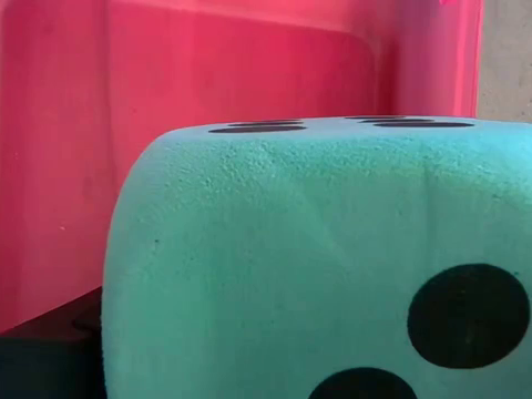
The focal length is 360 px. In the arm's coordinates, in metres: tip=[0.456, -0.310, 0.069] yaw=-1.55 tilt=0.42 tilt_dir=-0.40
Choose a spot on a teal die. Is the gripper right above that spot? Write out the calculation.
Teal die: at (358, 256)
Going straight down, the gripper lands at: (338, 260)
Gap right in the image ≈ -0.013 m (measured in the arm's xy plane; from this camera angle, the point appears right of the landing spot)
Gap up in the image ≈ 0.009 m
Image right, in the arm's axes = (cos(yaw), sin(yaw)) = (cos(-1.55), sin(-1.55)) = (0.021, -1.000)
Image up, in the arm's axes = (-sin(yaw), cos(yaw)) = (1.000, 0.021)
Move = gap right · image right + gap up · image up = -0.013 · (0.021, -1.000) + 0.009 · (1.000, 0.021) = (0.009, 0.013) m
Goal = tip + move = (0.456, -0.310) + (0.009, 0.013) = (0.465, -0.297) m
Length of the move = √(0.009² + 0.013²) = 0.016 m
Lined up (within 0.02 m)? 0.016 < 0.02, so yes
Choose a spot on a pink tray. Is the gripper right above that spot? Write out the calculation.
Pink tray: at (85, 75)
Going straight down, the gripper lands at: (338, 260)
Gap right in the image ≈ -0.096 m
Gap up in the image ≈ 0.073 m
Image right, in the arm's axes = (cos(yaw), sin(yaw)) = (cos(-1.55), sin(-1.55)) = (0.021, -1.000)
Image up, in the arm's axes = (-sin(yaw), cos(yaw)) = (1.000, 0.021)
Move = gap right · image right + gap up · image up = -0.096 · (0.021, -1.000) + 0.073 · (1.000, 0.021) = (0.071, 0.098) m
Goal = tip + move = (0.456, -0.310) + (0.071, 0.098) = (0.527, -0.212) m
Length of the move = √(0.071² + 0.098²) = 0.121 m
Lined up (within 0.02 m)? 0.121 ≥ 0.02, so no
